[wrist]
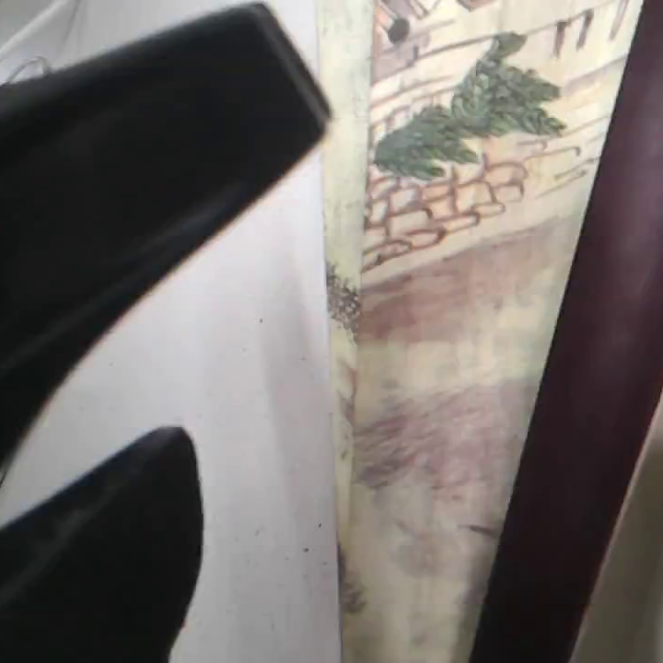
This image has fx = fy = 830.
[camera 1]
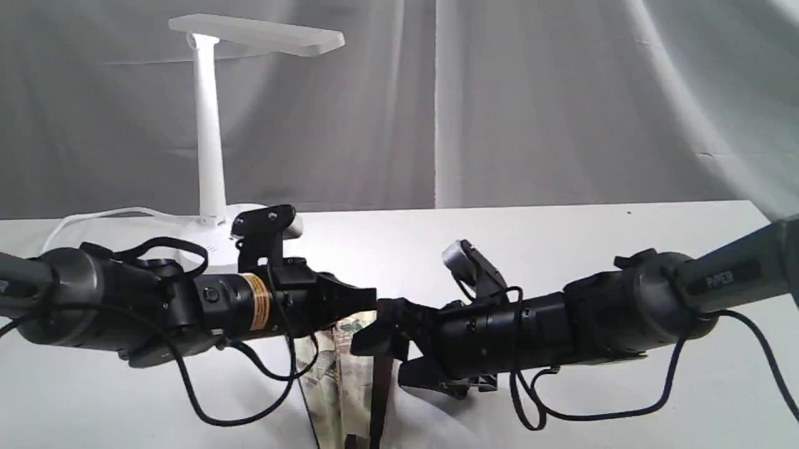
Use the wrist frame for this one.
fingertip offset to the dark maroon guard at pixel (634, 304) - 3.1 cm right, 2.3 cm up, 1.7 cm forward
